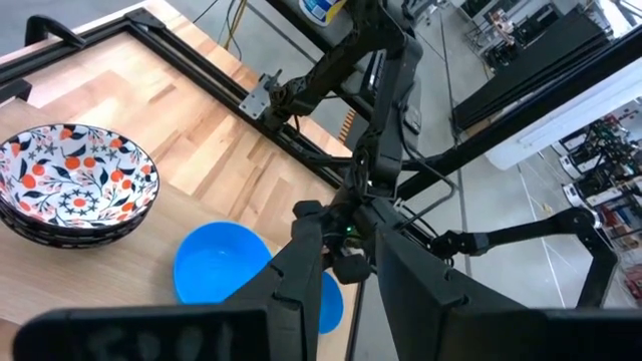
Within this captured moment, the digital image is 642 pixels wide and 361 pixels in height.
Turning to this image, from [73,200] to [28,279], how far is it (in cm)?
7.7

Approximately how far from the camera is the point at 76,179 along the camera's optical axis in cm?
32.2

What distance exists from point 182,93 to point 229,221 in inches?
15.77

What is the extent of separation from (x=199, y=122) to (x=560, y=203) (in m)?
6.040

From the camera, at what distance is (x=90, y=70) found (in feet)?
1.955

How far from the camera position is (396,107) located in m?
0.513

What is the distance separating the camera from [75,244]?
27.3 centimetres

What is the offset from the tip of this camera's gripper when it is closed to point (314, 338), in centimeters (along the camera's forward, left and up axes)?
(-2.8, 1.2, -2.0)

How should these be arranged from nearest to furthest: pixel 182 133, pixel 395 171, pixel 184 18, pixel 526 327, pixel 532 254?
pixel 526 327, pixel 395 171, pixel 182 133, pixel 184 18, pixel 532 254

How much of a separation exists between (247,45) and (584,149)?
556.9 centimetres

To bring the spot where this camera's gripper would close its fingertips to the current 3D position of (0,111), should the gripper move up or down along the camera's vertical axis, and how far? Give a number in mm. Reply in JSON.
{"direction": "up", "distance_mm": 95}

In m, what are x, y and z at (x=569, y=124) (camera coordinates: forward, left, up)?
(4.063, -3.106, 0.748)

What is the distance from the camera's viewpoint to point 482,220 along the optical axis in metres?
3.461

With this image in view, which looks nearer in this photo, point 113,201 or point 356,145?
point 113,201

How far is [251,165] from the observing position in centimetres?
72.6

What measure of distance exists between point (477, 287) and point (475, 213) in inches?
148.29

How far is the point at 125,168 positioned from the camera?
34.0cm

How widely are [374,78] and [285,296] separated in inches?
44.67

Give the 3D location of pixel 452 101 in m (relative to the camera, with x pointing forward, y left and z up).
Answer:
(4.528, -1.807, 1.151)

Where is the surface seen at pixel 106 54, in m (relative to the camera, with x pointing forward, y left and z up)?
(0.636, 0.430, 0.256)

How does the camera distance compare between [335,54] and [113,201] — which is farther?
[335,54]

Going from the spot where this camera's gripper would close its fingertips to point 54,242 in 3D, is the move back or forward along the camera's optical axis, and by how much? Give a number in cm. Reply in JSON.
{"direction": "forward", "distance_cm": 15.4}

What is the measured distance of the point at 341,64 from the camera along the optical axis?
0.631m

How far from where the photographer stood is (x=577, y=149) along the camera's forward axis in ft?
17.325

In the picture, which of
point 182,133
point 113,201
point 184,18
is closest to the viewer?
point 113,201

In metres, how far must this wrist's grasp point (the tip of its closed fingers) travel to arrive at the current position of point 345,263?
0.445
